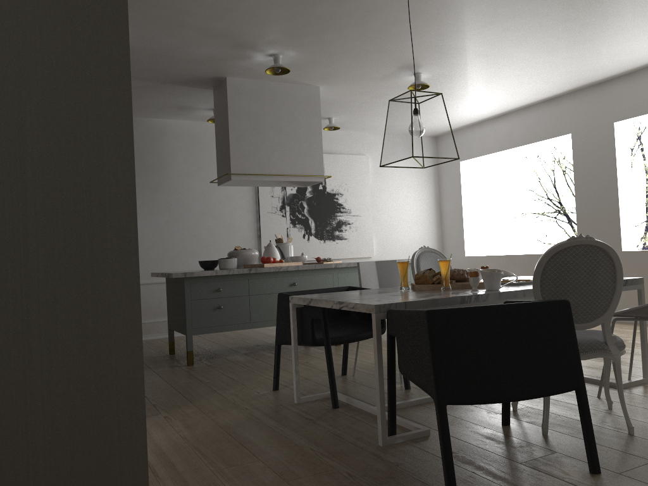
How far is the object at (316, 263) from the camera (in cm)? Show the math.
Edge pixels: (302, 263), (342, 262)
Physical span ≈ 36.3 cm
Span in the image = √((342 − 302)² + (263 − 262)²) = 40 px
Focal length ≈ 560 px
Depth = focal length × physical span / span in the image = 560 × 36.3 / 40 = 508.2 cm
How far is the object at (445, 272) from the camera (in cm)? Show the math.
Edge pixels: (444, 259), (447, 290)
Physical span ≈ 16.1 cm
Span in the image = √((447 − 444)² + (290 − 259)²) = 31 px
Depth = focal length × physical span / span in the image = 560 × 16.1 / 31 = 290.8 cm
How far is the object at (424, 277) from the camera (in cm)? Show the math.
Edge pixels: (414, 276), (435, 276)
Physical span ≈ 11.3 cm
Span in the image = 435 − 414 = 21 px
Depth = focal length × physical span / span in the image = 560 × 11.3 / 21 = 301.3 cm
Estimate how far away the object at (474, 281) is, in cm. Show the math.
Edge pixels: (473, 268), (475, 291)
Physical span ≈ 11.1 cm
Span in the image = √((475 − 473)² + (291 − 268)²) = 23 px
Depth = focal length × physical span / span in the image = 560 × 11.1 / 23 = 270.3 cm
